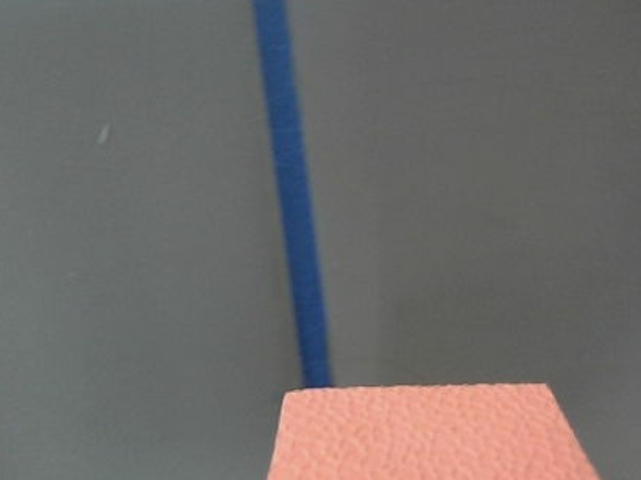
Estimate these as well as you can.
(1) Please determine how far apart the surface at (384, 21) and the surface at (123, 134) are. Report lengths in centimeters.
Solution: 8.3 cm
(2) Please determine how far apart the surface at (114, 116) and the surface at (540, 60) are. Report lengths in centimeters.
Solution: 12.5 cm
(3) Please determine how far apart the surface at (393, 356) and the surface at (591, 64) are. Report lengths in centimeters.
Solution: 10.3 cm
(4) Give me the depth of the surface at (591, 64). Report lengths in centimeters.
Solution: 20.6 cm
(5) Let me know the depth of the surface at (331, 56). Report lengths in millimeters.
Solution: 213 mm
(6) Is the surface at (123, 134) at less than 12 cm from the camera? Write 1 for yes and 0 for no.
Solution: 0
